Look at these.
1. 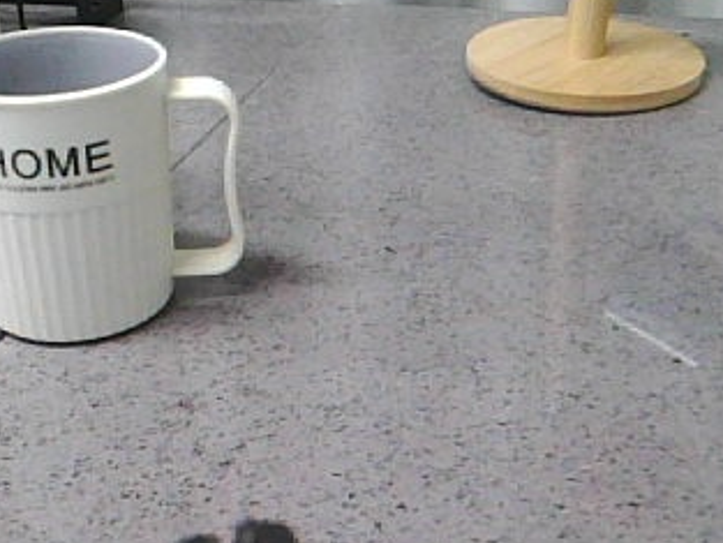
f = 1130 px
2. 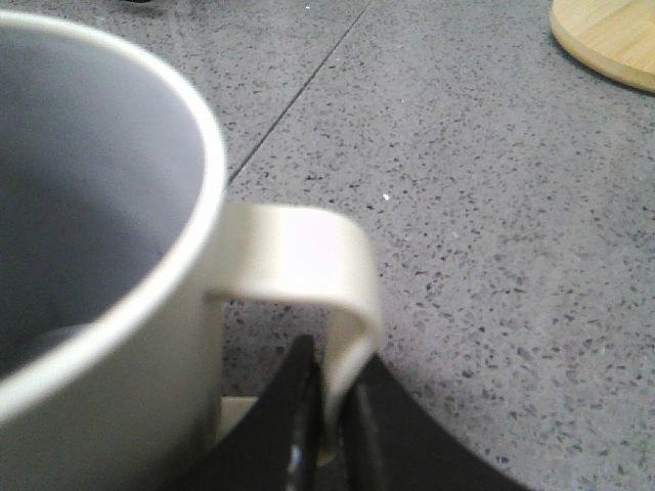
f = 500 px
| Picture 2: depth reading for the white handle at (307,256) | 0.081 m. |
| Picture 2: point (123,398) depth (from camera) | 0.067 m. |
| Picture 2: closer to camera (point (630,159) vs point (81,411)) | Point (81,411). |
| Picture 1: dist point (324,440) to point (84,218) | 0.112 m. |
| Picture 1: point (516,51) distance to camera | 0.658 m. |
